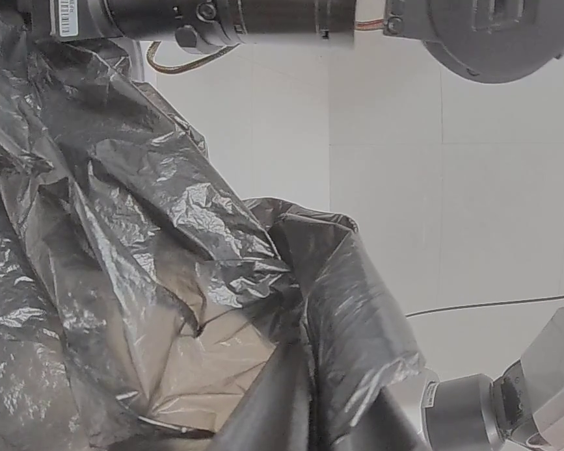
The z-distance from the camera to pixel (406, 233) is 1073 mm.
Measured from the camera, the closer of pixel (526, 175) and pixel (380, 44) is pixel (526, 175).
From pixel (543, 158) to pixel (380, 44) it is 644 mm.
